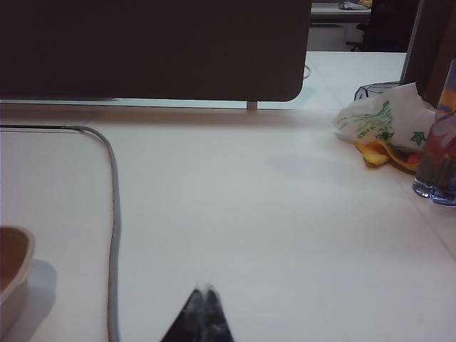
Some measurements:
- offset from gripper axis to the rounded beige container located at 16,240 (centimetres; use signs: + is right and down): -17.5, 11.1
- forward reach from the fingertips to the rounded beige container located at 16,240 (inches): 5.3
